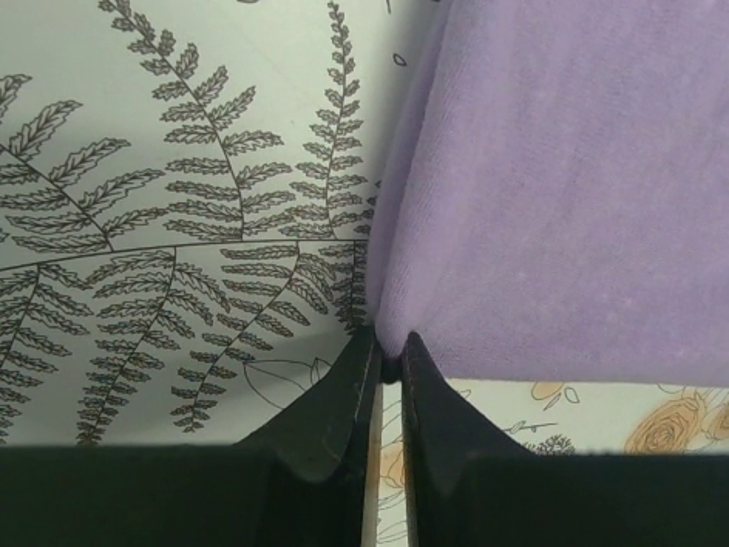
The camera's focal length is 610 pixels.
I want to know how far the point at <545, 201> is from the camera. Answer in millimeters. Around 141 millimeters.
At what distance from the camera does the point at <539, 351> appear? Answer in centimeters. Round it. Roughly 16 centimeters from the viewpoint.
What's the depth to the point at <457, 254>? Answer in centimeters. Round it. The point at <457, 254> sits about 14 centimeters away.
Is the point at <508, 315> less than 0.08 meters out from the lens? no
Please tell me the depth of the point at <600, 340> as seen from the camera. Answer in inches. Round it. It's about 7 inches away.
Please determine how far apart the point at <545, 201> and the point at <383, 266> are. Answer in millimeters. About 42 millimeters.
